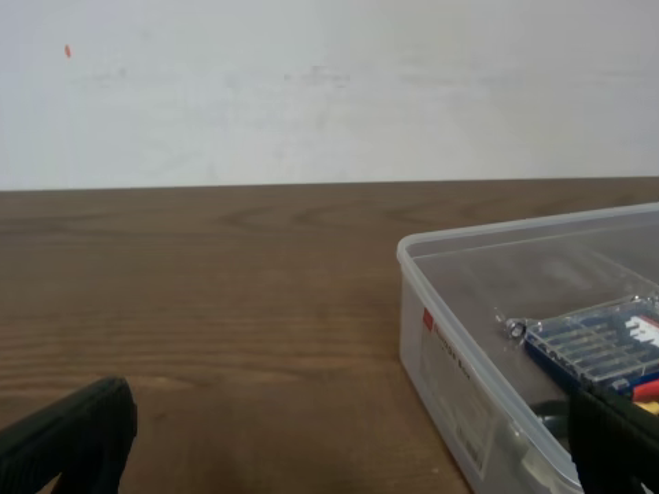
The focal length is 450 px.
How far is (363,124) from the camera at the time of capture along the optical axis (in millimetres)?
573

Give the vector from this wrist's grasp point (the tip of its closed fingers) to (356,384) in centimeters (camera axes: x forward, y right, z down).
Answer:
(22.1, 1.5, 6.4)

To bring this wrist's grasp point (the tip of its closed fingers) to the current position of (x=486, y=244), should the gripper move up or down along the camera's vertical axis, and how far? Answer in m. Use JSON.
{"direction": "up", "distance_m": 0.035}

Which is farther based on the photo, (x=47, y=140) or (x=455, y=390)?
(x=47, y=140)

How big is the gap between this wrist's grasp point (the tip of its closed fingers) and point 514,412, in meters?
0.119

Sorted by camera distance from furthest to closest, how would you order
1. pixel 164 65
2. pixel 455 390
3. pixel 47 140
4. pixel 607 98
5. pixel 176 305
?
pixel 607 98, pixel 47 140, pixel 164 65, pixel 176 305, pixel 455 390

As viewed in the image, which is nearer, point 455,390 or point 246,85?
point 455,390

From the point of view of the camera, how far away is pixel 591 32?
544 millimetres

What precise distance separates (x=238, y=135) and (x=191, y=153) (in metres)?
0.063

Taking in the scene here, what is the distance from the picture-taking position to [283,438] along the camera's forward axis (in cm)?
27.9

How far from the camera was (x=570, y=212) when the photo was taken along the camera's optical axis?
560mm

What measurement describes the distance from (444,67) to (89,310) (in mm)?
469

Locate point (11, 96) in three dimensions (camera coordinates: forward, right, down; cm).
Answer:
(51.5, -35.6, -16.9)

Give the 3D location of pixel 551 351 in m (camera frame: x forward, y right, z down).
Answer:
(0.321, 0.165, 0.078)

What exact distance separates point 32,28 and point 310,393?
1.569ft

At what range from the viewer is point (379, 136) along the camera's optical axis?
58.5 cm

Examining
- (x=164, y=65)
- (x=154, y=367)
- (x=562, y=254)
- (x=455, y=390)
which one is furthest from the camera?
(x=164, y=65)

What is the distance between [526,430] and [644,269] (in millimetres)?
323

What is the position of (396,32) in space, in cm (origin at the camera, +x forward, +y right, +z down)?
(51.8, 7.9, -25.2)

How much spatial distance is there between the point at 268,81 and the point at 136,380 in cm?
36.6

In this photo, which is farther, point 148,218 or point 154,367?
point 148,218

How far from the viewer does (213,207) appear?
54.4cm

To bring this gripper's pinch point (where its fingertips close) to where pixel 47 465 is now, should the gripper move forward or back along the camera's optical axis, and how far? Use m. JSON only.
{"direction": "back", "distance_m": 0.022}

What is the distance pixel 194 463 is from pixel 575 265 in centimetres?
33.5

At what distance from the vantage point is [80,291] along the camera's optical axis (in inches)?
15.88

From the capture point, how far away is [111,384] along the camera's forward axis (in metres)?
0.091

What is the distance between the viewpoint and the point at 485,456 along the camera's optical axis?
0.221 meters
